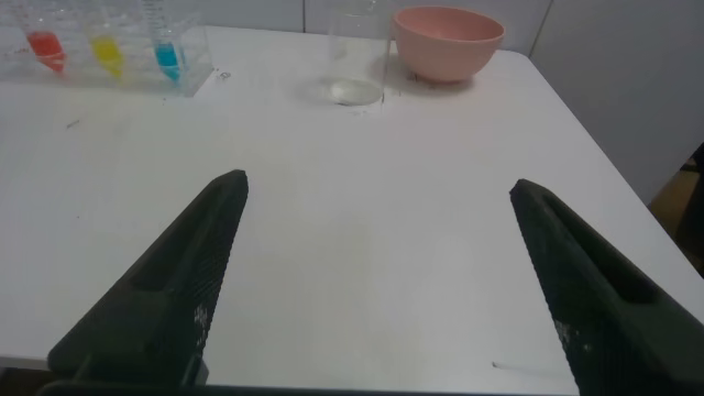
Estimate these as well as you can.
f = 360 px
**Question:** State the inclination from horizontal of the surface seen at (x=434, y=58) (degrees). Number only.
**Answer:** 68

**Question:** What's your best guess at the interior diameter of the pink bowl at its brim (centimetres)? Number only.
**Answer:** 14.3

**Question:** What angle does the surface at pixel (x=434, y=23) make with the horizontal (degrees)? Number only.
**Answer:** 61

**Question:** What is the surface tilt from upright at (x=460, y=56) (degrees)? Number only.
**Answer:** 19

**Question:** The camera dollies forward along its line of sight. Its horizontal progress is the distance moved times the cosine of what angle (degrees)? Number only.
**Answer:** 43

